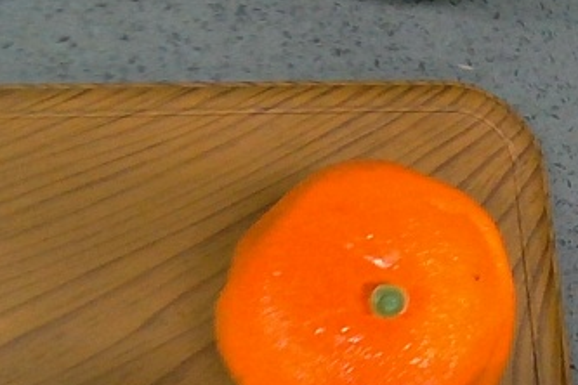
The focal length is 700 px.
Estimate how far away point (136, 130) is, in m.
0.211
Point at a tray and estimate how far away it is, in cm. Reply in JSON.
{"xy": [25, 241], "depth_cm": 20.0}
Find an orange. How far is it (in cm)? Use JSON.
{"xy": [365, 306], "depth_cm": 15.0}
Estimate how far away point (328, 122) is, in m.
0.220
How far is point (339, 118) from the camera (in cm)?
22.1
